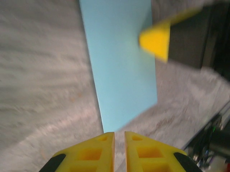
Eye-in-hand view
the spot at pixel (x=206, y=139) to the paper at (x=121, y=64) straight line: 13.3 inches
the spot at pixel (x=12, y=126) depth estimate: 3.8 inches
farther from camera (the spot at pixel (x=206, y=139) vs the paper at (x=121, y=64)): the spot at pixel (x=206, y=139)
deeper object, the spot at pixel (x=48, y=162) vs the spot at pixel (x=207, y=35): the spot at pixel (x=207, y=35)
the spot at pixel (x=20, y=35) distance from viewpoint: 3.7 inches
